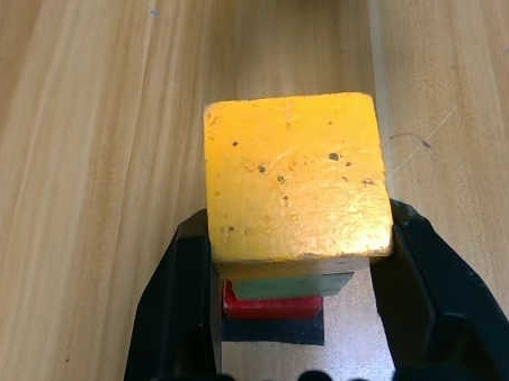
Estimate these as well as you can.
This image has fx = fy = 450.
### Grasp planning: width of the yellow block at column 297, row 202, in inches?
~1.7 in

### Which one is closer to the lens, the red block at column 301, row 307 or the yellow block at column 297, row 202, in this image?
The yellow block

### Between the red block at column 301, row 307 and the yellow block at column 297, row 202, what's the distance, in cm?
~8.3 cm

